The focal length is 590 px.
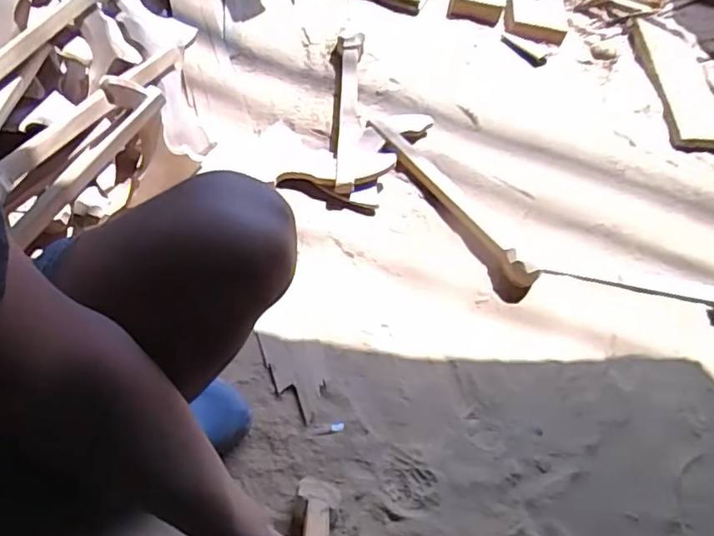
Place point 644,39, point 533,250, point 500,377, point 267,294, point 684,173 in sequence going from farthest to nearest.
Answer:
point 644,39
point 684,173
point 533,250
point 500,377
point 267,294

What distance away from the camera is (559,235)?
1.028 metres

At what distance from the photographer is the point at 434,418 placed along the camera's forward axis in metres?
0.831

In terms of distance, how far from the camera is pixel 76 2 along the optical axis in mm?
762

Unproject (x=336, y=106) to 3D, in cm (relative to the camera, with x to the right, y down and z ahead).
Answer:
(-4.2, -28.3, 107.1)

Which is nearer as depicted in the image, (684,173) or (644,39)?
(684,173)

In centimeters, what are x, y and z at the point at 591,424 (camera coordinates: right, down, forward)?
(31.7, 21.9, 87.4)

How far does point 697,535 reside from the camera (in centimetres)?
83.3

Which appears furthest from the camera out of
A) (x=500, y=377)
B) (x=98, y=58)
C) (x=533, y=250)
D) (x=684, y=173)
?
(x=684, y=173)

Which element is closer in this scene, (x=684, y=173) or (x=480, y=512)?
(x=480, y=512)

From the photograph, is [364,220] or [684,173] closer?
[364,220]

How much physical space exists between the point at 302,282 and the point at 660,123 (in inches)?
28.69

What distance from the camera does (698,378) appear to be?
938 millimetres

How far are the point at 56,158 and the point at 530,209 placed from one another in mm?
739

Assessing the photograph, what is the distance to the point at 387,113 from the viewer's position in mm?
1071

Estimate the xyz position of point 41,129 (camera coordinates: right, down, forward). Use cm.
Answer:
(-44.1, -19.4, 77.7)

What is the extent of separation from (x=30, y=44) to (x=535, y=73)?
88.8cm

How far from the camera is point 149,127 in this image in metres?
0.807

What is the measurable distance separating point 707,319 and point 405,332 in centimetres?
45.9

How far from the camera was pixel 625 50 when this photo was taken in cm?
125.5

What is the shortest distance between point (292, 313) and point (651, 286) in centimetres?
56.3

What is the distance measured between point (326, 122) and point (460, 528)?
0.680 m

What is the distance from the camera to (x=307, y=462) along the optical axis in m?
0.760
